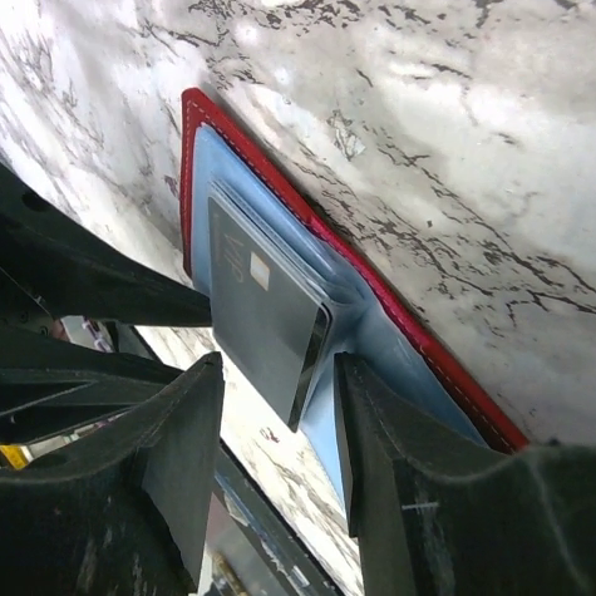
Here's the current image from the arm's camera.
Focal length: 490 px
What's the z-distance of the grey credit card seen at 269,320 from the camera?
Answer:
15.8 centimetres
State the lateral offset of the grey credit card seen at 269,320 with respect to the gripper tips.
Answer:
left: 0.4 centimetres
